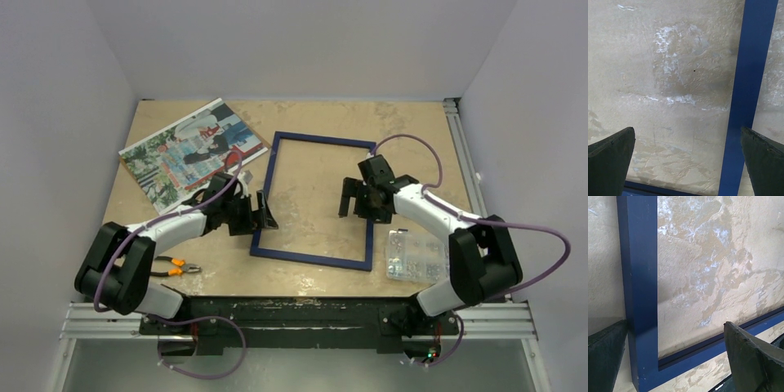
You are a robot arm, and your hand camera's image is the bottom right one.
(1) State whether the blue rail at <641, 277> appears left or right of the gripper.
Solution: The blue rail at <641, 277> lies to the gripper's left.
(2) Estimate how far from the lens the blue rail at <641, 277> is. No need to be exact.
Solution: Looking through the camera, the blue rail at <641, 277> is about 5 inches away.
